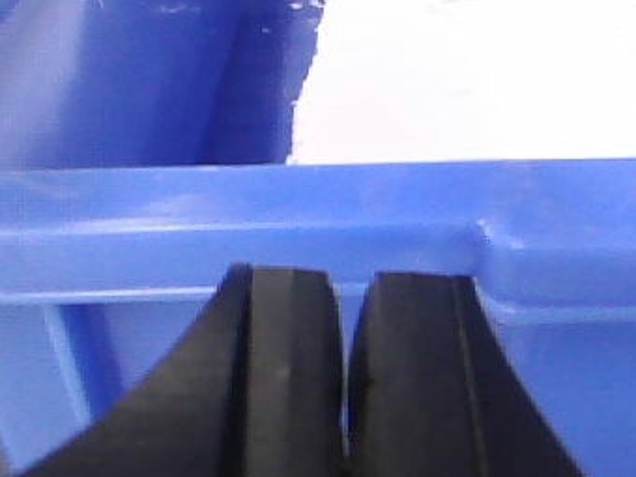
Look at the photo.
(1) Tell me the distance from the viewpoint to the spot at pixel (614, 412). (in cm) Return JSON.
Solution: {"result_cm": 17.5}
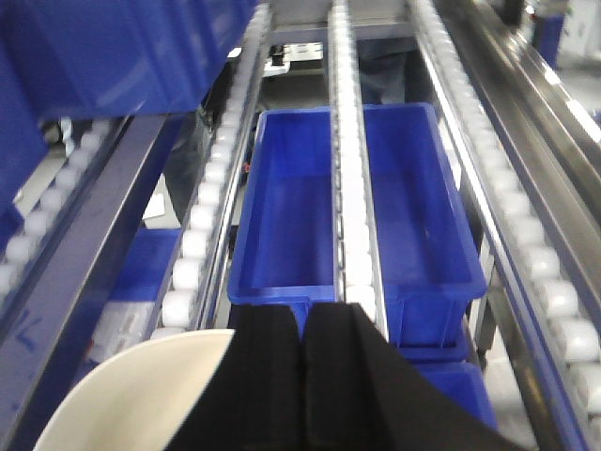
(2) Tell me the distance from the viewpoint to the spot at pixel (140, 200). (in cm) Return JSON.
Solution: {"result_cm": 46.8}
